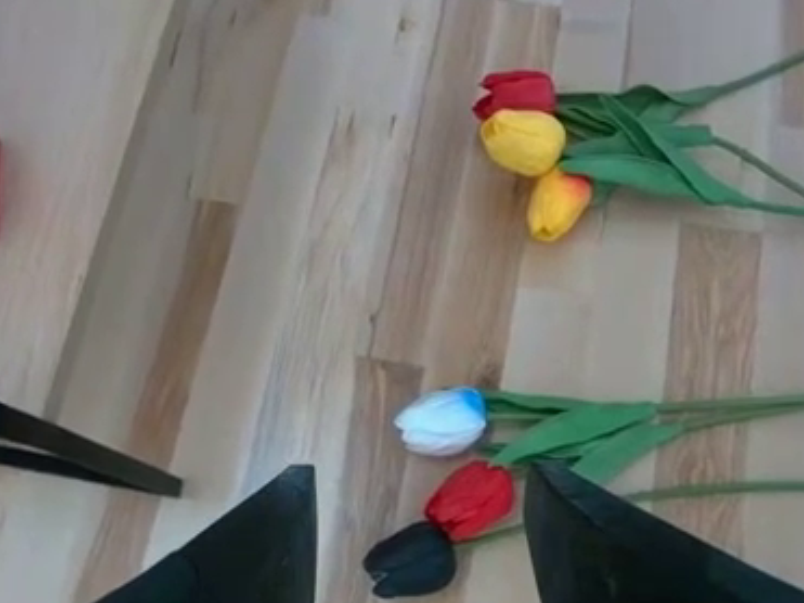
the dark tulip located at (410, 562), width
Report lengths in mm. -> 43 mm
